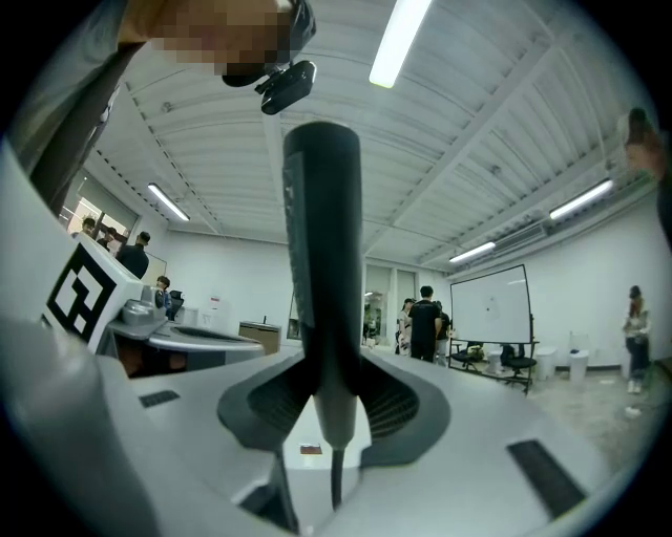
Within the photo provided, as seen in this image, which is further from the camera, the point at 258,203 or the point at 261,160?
the point at 258,203

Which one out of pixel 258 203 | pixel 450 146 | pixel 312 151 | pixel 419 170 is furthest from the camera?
pixel 258 203

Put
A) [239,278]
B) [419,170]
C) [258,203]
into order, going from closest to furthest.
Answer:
1. [419,170]
2. [258,203]
3. [239,278]

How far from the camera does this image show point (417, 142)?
4.280 ft

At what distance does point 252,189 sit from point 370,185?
1814 millimetres

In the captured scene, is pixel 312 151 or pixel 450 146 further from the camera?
pixel 450 146

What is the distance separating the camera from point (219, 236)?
3.362 m

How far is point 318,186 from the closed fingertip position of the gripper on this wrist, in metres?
0.099

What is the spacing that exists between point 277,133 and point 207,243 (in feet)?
11.023

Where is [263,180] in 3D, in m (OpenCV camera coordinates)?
(-1.110, -1.322, 2.018)

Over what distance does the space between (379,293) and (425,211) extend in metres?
2.331

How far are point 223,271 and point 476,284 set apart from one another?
4.817 metres

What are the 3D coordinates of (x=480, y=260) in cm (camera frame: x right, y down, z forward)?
(358.0, -25.7, 322.1)

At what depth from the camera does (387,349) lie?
361.1 centimetres

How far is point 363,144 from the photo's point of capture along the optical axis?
143.7cm

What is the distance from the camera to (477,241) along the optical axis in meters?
2.889

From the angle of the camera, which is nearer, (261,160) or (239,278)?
(261,160)

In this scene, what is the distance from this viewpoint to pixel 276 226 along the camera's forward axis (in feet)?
10.612

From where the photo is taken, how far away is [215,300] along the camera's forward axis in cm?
276.8

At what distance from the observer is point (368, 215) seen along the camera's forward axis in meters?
2.697

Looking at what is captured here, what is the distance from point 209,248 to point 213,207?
1.179 m

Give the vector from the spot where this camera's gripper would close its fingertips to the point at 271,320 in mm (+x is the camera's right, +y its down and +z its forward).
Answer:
(-1479, 1048, 3163)

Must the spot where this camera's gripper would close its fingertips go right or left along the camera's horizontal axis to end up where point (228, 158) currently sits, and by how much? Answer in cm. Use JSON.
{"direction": "left", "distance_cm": 145.1}

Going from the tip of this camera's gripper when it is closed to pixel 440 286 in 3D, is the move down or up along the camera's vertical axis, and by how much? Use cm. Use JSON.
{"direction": "down", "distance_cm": 43.2}

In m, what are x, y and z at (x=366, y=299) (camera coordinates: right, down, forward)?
(0.713, 0.726, 3.926)

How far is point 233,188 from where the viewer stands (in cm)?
212.3

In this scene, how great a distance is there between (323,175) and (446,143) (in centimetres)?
210.9
